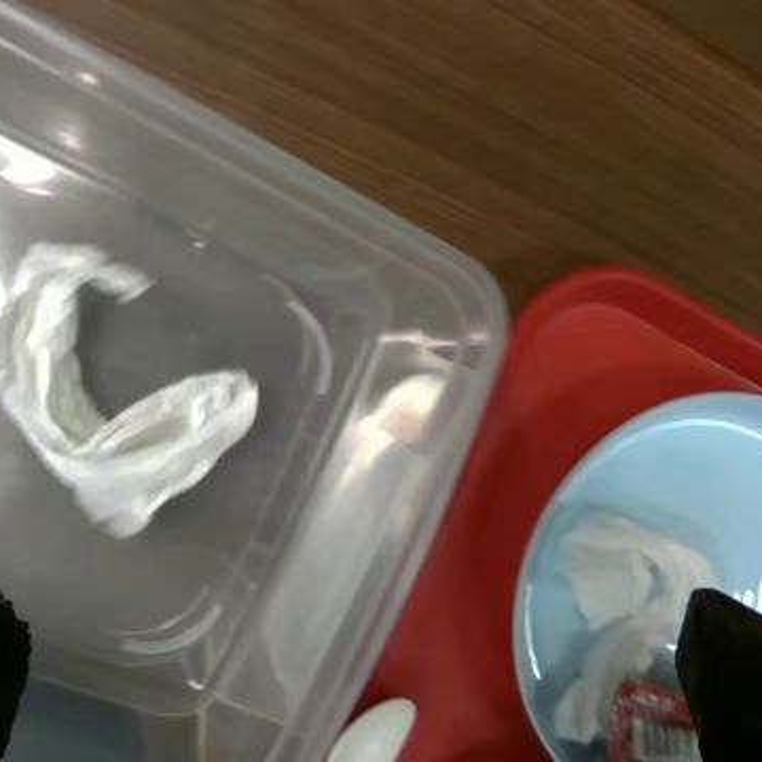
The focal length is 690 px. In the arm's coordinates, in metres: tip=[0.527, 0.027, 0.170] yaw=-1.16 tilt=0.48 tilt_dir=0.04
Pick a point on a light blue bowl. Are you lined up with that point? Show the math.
Light blue bowl: pixel (724, 468)
Where the gripper would land: (264, 463)
Offset right in the image ≈ 0.198 m
Offset up in the image ≈ -0.003 m
Image right, in the arm's axes = (cos(yaw), sin(yaw)) = (cos(-1.16), sin(-1.16)) = (0.399, -0.917)
Image up, in the arm's axes = (-sin(yaw), cos(yaw)) = (0.917, 0.399)
Move = offset right · image right + offset up · image up = 0.198 · (0.399, -0.917) + (-0.003) · (0.917, 0.399) = (0.076, -0.183) m
Goal = tip + move = (0.527, 0.027) + (0.076, -0.183) = (0.603, -0.156) m
Length of the move = √(0.076² + (-0.183)²) = 0.198 m
Lined up (within 0.02 m)? 0.198 ≥ 0.02, so no
